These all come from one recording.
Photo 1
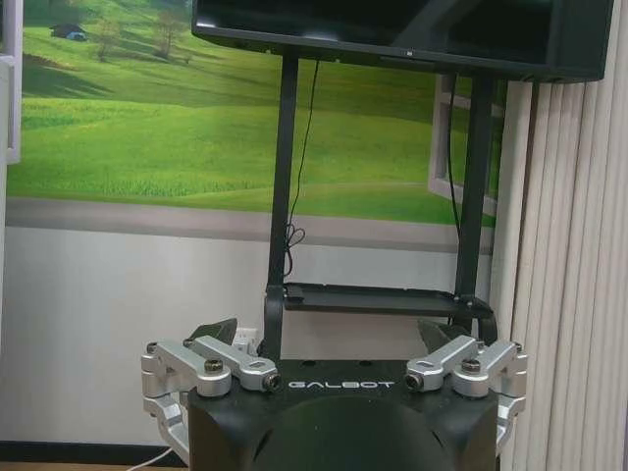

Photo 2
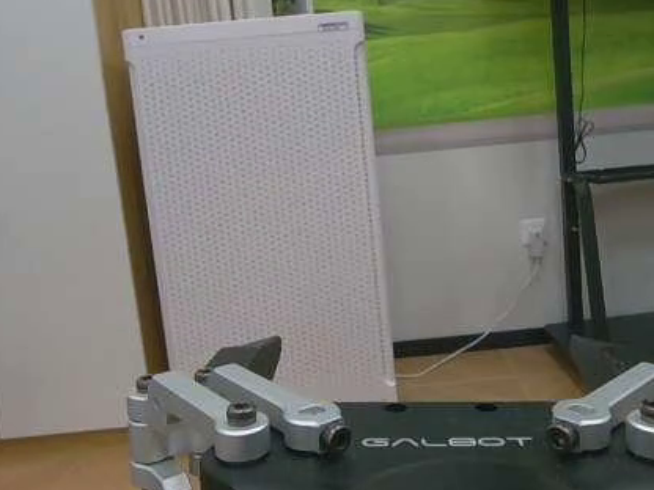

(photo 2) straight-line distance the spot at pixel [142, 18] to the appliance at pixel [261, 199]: 0.723m.
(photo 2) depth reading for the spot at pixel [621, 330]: 1.865m.
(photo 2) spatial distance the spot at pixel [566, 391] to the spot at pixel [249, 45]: 1.276m.
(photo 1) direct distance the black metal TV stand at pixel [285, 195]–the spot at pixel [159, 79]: 0.508m.
